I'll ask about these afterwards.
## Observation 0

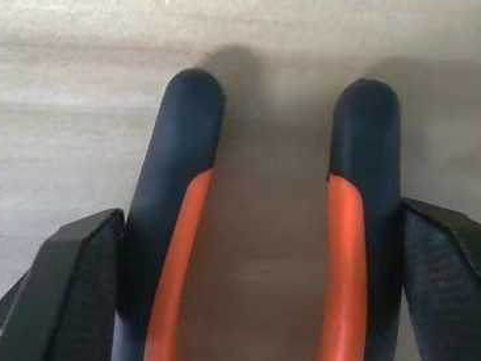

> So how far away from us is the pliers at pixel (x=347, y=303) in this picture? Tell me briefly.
Somewhere near 9.1 cm.
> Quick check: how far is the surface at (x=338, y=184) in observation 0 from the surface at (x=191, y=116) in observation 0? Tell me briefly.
Roughly 3.1 cm.
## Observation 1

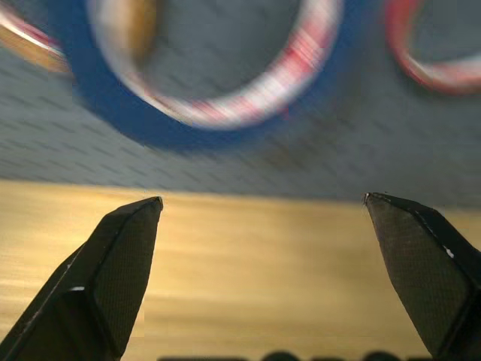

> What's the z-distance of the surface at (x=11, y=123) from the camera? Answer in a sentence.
I'd estimate 22.8 cm.
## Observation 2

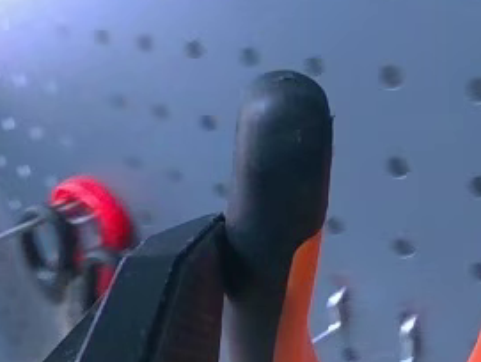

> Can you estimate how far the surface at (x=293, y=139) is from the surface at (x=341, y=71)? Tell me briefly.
About 9.3 cm apart.
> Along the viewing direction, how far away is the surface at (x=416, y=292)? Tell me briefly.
Roughly 18.4 cm.
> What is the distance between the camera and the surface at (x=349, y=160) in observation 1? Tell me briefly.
24.6 cm, roughly.
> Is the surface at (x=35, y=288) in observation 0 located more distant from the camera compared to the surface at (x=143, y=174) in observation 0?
nope
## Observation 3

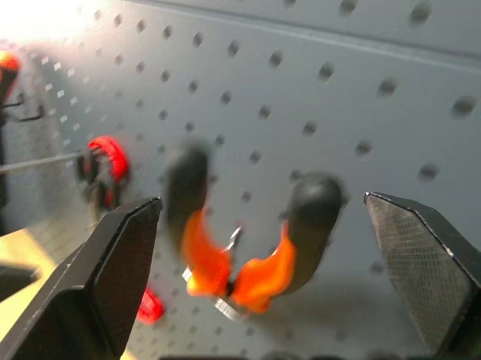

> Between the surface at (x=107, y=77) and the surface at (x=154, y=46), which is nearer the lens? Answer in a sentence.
The surface at (x=154, y=46) is in front.
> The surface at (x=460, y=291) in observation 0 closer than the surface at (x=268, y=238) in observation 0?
yep
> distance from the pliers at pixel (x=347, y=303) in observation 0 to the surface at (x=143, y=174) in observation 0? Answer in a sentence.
I get 4.4 cm.
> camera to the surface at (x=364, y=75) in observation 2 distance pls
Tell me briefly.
Roughly 16.8 cm.
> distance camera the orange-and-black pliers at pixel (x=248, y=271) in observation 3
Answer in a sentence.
I'd estimate 13.7 cm.
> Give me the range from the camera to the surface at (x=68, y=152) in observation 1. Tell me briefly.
Depth: 25.0 cm.
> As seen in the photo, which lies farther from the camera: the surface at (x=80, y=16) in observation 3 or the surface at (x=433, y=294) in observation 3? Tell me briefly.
The surface at (x=80, y=16) in observation 3, by depth.
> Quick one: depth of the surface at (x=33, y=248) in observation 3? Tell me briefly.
50.8 cm or so.
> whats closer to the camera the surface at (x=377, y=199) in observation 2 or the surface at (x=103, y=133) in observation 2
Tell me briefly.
Looks like the surface at (x=377, y=199) in observation 2.
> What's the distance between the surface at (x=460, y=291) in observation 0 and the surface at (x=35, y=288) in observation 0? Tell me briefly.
Straight line: 6.0 cm.
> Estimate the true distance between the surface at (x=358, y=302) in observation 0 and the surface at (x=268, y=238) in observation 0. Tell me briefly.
Approximately 2.6 cm.
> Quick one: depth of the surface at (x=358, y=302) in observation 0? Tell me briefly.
Around 9.1 cm.
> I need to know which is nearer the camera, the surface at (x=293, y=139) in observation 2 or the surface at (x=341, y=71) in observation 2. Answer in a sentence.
That's the surface at (x=293, y=139) in observation 2.
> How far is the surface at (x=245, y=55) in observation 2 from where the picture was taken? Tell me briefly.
Estimated at 19.6 cm.
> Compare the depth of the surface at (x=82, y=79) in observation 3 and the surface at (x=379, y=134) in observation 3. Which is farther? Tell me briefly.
Probably the surface at (x=82, y=79) in observation 3.
